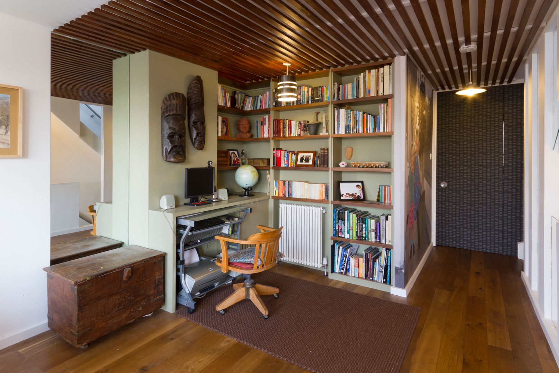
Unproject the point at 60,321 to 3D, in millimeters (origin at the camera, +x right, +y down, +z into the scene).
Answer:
(-1744, 1073, 2506)

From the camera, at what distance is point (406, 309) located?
315cm

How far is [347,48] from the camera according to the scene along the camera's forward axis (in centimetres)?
322

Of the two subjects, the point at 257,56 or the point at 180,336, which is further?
the point at 257,56

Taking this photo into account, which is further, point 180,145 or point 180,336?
point 180,145

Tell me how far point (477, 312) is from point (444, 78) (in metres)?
3.14

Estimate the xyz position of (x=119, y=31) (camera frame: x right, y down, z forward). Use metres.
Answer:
(-1.39, -1.34, 2.74)

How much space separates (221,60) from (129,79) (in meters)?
1.01

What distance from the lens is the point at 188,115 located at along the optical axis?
11.6 ft

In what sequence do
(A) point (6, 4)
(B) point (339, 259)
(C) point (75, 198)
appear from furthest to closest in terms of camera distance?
(B) point (339, 259)
(C) point (75, 198)
(A) point (6, 4)

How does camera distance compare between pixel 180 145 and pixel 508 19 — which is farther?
pixel 180 145

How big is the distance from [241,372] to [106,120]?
2.72 meters

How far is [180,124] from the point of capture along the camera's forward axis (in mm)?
3305

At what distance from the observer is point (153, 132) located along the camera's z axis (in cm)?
321

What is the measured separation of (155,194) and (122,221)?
50 cm

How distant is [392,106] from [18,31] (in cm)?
353

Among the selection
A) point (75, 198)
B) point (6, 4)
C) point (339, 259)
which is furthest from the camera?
point (339, 259)

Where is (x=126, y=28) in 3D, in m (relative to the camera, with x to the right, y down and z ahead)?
(-1.30, -1.34, 2.68)

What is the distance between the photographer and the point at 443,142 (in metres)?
5.35

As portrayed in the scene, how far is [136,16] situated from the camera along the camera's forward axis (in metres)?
2.45

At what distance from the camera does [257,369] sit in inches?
88.0

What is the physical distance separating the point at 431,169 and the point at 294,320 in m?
3.70

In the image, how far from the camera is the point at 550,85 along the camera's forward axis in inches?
107
